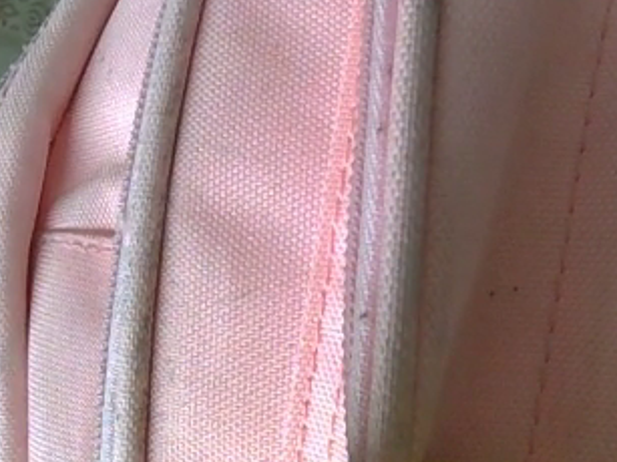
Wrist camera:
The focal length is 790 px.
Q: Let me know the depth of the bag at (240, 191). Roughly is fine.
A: 4 inches
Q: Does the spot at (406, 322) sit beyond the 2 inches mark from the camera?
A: Yes
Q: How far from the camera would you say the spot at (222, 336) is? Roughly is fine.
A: 4 inches
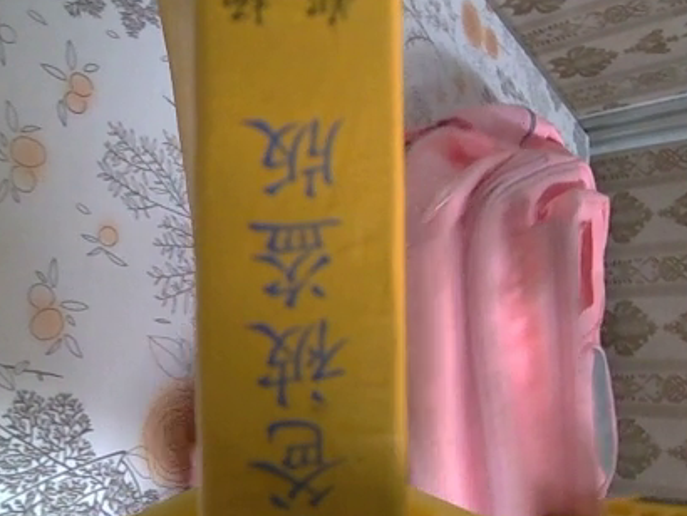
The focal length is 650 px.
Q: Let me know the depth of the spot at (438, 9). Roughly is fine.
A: 20 inches
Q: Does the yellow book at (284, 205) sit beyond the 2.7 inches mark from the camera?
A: No
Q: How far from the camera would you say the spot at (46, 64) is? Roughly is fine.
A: 9 inches
